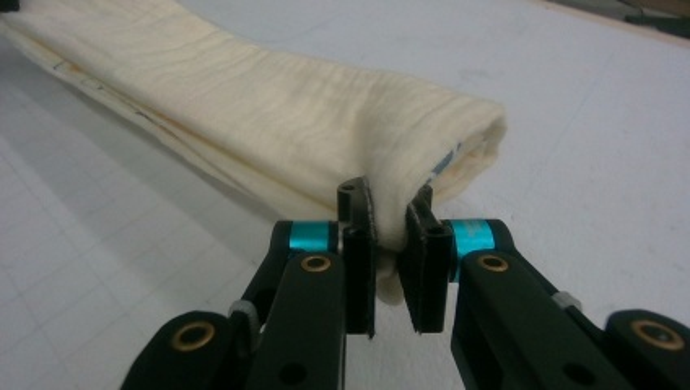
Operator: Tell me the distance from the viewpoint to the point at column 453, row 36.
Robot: 29.3cm
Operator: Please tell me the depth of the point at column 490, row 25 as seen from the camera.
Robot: 30.7cm
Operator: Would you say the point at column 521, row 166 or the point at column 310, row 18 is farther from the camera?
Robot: The point at column 310, row 18
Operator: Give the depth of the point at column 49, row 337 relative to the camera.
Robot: 13.2cm
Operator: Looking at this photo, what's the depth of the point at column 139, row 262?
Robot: 15.3cm
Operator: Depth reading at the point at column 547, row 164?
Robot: 19.6cm
